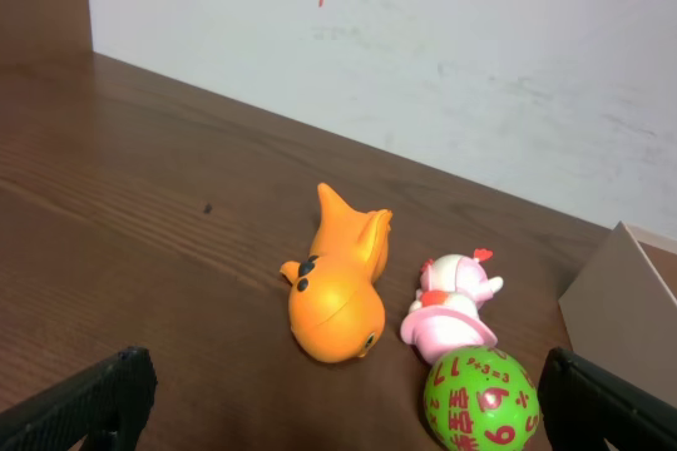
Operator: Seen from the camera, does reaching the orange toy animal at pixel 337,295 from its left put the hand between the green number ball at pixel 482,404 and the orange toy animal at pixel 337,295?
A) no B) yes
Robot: A)
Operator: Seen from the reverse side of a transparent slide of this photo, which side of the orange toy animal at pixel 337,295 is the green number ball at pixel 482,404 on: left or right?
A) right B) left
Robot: B)
